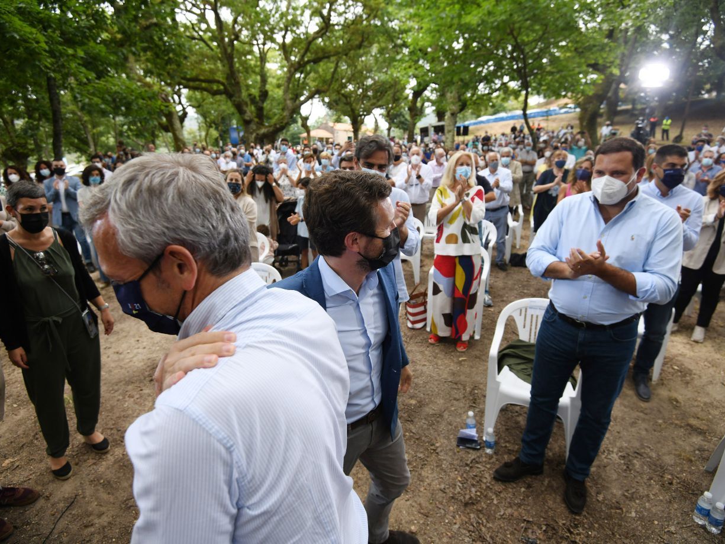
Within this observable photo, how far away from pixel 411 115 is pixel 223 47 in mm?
12013

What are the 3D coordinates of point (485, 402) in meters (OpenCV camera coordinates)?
(1.07, 1.14, 3.44)

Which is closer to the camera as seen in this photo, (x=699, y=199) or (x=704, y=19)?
(x=699, y=199)

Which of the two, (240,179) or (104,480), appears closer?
(104,480)

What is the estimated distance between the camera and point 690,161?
36.3 ft

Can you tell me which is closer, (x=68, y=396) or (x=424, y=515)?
(x=424, y=515)

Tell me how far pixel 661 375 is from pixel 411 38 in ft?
39.6

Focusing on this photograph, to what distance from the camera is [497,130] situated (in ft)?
142

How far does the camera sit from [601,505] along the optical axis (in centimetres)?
263

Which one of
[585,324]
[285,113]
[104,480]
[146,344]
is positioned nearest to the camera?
[585,324]

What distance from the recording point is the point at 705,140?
15195mm

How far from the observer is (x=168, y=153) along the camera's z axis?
1.00 meters

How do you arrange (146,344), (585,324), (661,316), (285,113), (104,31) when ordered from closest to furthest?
(585,324)
(661,316)
(146,344)
(104,31)
(285,113)

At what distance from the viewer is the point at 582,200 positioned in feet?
8.01

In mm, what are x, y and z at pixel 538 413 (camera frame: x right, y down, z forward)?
(1184, 949, 2657)

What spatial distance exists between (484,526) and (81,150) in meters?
34.4

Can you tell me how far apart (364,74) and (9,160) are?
2210 centimetres

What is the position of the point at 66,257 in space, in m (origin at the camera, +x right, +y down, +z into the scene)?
(-2.07, -0.10, 2.74)

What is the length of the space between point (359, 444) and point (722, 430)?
132 inches

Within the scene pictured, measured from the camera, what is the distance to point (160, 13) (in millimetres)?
8803

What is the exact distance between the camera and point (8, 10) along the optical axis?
194 inches

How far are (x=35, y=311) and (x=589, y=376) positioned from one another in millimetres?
3553

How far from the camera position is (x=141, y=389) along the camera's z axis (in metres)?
3.99
